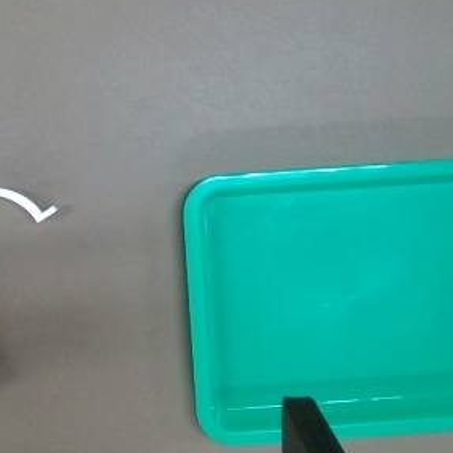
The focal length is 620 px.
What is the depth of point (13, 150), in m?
0.607
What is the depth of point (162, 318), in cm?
61.7
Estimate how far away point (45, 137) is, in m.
0.606
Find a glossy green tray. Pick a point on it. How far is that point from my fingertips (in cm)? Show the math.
Where the fingertips would meet: pixel (101, 410), depth ~ 16.4 cm
Glossy green tray: pixel (363, 288), depth ~ 61.3 cm
Ahead = object depth - fingertip depth = 61.3 - 16.4 = 44.9 cm
Right of the fingertips ~ 23.1 cm
Down from the fingertips ~ 4.2 cm
Total distance = sqrt(ahead**2 + right**2 + down**2) = sqrt(44.9**2 + 23.1**2 + 4.2**2) = 50.7 cm
